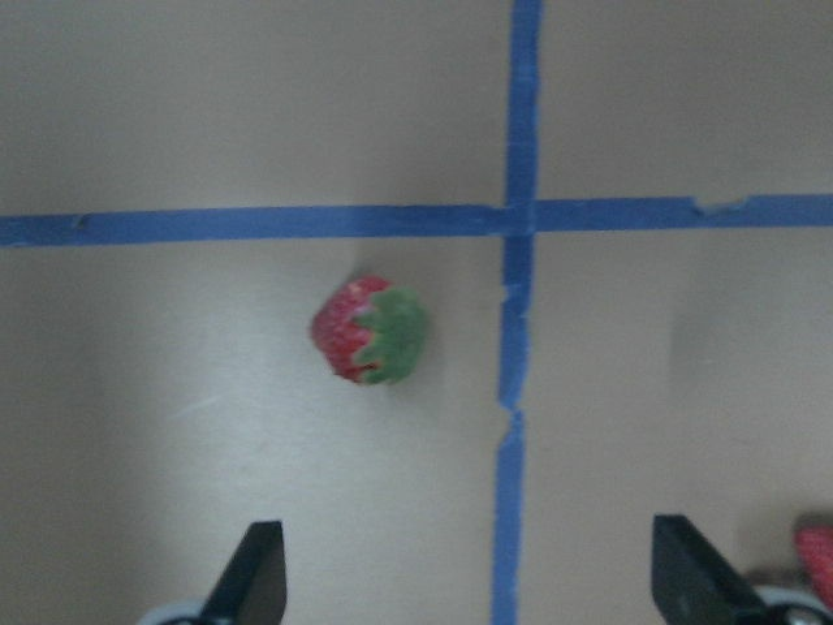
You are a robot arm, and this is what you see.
### Teleop question: on the wrist feed, do I drive up or down to aim at the strawberry at [368, 328]?
Up, in the image.

### how much to nudge the hand left or right for the strawberry at [368, 328]
I'd say 26 mm left.

### Give me the range from the camera to the strawberry at [368, 328].
It's about 168 mm away.

